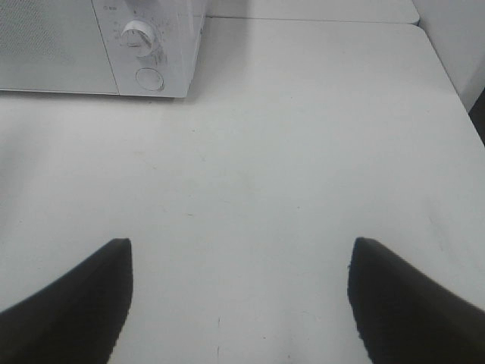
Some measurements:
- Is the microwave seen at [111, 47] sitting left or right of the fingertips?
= left
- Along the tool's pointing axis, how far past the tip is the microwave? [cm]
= 38.7
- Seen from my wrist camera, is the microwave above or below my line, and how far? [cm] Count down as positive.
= -4.4
